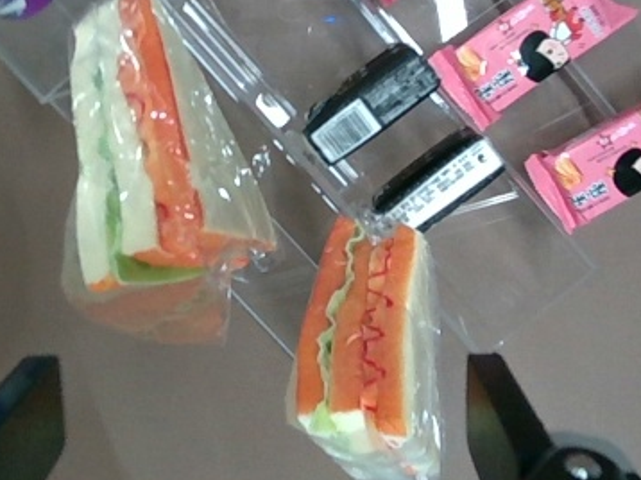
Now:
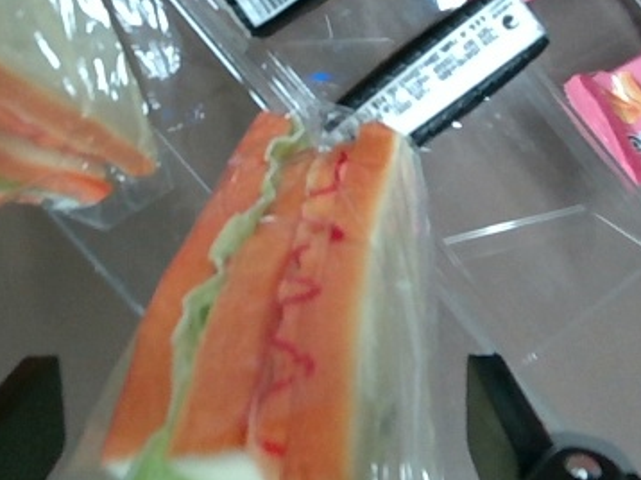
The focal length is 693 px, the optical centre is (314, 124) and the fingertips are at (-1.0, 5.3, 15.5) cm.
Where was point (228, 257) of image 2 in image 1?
[335, 314]
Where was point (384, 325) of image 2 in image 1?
[414, 347]
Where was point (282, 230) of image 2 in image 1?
[359, 297]
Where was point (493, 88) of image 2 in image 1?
[471, 195]
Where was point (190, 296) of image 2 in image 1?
[321, 337]
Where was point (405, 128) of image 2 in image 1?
[420, 220]
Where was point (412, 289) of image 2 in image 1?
[426, 323]
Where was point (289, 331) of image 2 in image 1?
[371, 355]
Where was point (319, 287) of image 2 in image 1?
[383, 332]
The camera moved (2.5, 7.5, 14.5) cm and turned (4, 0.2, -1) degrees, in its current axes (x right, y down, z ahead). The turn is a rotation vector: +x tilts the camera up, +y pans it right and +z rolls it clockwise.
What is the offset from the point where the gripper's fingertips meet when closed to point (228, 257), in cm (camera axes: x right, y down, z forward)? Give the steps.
In image 1: (335, 314)
Lens distortion: small
Without the rotation = (335, 314) rotated by (-4, -0.2, 1) degrees = (329, 367)
Shift in y = 367 − 257 = 110 px
Pixels from centre = 367 − 124 = 243 px
Depth = (focal length × move down − pixels from centre × move ahead) / shift = (693 × 7.5 − 243 × 14.5) / 110 = (5197.5 − 3523.5) / 110 = 1674 / 110 = 15.2 cm
Right of the camera = (x − centre x) × depth / focal length = (228 − 314) × 15.2 / 693 = -1.9 cm
Down from the camera = (y − centre y) × depth / focal length = (257 − 124) × 15.2 / 693 = 2.9 cm
From the fingertips = (right, down, depth) − fingertips = (-1.9, 2.9, 15.2) − (-1.0, 5.3, 15.5) = (-0.9, -2.4, -0.3) cm
Would the fingertips close on that exact spot? no
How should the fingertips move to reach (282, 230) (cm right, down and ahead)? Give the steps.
In image 1: (359, 297)
Lens distortion: small
Without the rotation = (359, 297) rotated by (-4, -0.2, 1) degrees = (354, 350)
Shift in y = 350 − 230 = 120 px
Pixels from centre = 350 − 124 = 226 px
Depth = (focal length × move down − pixels from centre × move ahead) / shift = (693 × 7.5 − 226 × 14.5) / 120 = (5197.5 − 3277) / 120 = 1920.5 / 120 = 16.0 cm
Right of the camera = (x − centre x) × depth / focal length = (282 − 314) × 16.0 / 693 = -0.7 cm
Down from the camera = (y − centre y) × depth / focal length = (230 − 124) × 16.0 / 693 = 2.4 cm
From the fingertips = (right, down, depth) − fingertips = (-0.7, 2.4, 16.0) − (-1.0, 5.3, 15.5) = (0.3, -2.9, 0.5) cm
Would the fingertips close on that exact spot? no
